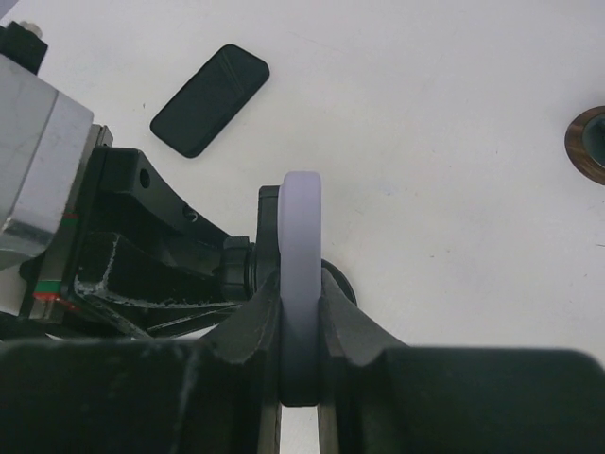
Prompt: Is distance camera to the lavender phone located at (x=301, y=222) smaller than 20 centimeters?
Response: Yep

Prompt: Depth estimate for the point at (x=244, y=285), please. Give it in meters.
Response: Roughly 0.187 meters.

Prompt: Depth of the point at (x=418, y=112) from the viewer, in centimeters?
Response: 41.4 centimeters.

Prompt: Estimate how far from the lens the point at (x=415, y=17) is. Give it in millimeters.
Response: Approximately 455 millimeters.

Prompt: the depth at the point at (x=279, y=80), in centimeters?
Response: I'd estimate 44.6 centimeters.

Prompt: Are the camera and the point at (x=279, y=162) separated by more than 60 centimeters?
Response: Nope

